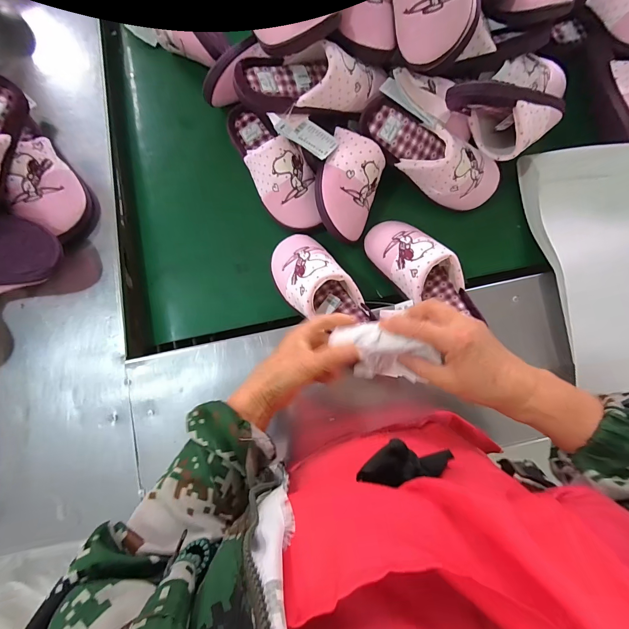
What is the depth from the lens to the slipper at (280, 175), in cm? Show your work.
Edge pixels: (240, 105), (302, 230)
True size across the view ≈ 22.1 cm
Size in pixels = sqrt((302 - 240)^2 + (230 - 105)^2) = 140 px
Focal length ≈ 320 px
Depth = focal length * true size / size in pixels = 320 * 22.1 / 140 = 50.5 cm
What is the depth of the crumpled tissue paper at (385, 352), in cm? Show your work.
Edge pixels: (328, 338), (422, 380)
True size across the view ≈ 10.7 cm
Size in pixels = sqrt((422 - 328)^2 + (380 - 338)^2) = 103 px
Depth = focal length * true size / size in pixels = 320 * 10.7 / 103 = 33.2 cm
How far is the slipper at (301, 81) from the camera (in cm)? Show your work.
Edge pixels: (234, 76), (386, 76)
True size across the view ≈ 21.9 cm
Size in pixels = 386 - 234 = 152 px
Depth = focal length * true size / size in pixels = 320 * 21.9 / 152 = 46.1 cm
